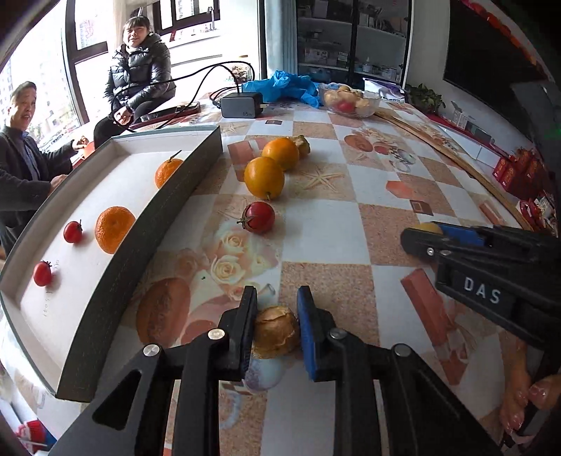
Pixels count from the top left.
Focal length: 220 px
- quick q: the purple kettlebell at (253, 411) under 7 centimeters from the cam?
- I can't see the purple kettlebell here.
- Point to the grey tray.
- (147, 225)
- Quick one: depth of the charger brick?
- 30.6 centimeters
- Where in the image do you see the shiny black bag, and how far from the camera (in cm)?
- There isn't a shiny black bag in this view.
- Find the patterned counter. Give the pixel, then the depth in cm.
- (350, 225), 16.6 centimeters
